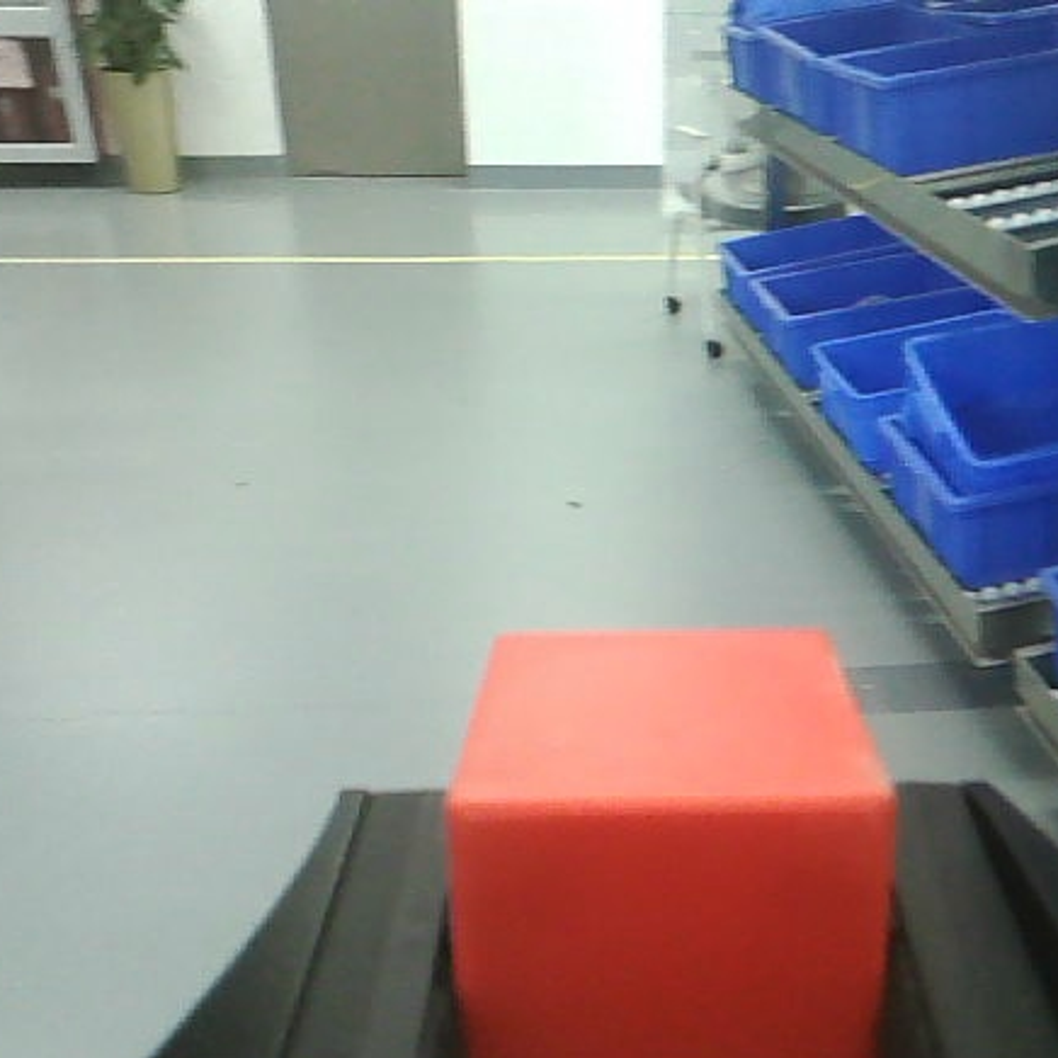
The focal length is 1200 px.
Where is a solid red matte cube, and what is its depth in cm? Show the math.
Position in the image: (670, 801)
Opposite edges: (451, 898), (888, 890)
Size in the image = √((888 - 451)² + (898 - 890)²) = 437 px
Real size ≈ 3.3 cm
Distance from the camera = focal length × real size / size in the image = 1200 × 3.3 / 437 = 9.1 cm
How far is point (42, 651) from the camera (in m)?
2.04
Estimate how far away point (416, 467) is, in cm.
273.0
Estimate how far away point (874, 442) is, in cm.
216.9
